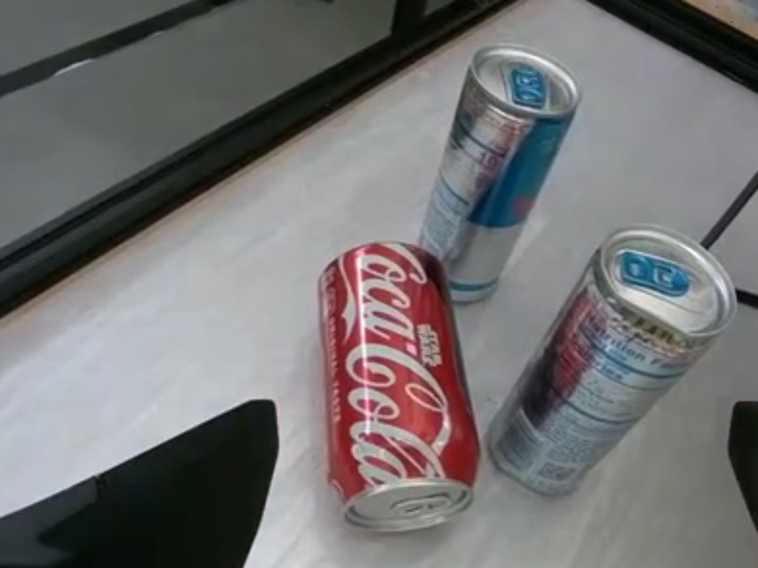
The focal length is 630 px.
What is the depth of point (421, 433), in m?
0.241
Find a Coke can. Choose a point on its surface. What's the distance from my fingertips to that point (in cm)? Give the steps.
Where the fingertips would meet: pixel (499, 426), depth ≈ 11.0 cm
Coke can: pixel (394, 388), depth ≈ 25.0 cm
Ahead = object depth - fingertip depth = 25.0 - 11.0 = 14.0 cm
Right of the fingertips ≈ -2.9 cm
Down from the fingertips ≈ 1.0 cm
Distance = √(ahead² + right² + down²) = √(14.0² + (-2.9)² + 1.0²) = 14.3 cm
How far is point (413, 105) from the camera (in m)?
0.475
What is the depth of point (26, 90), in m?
1.576
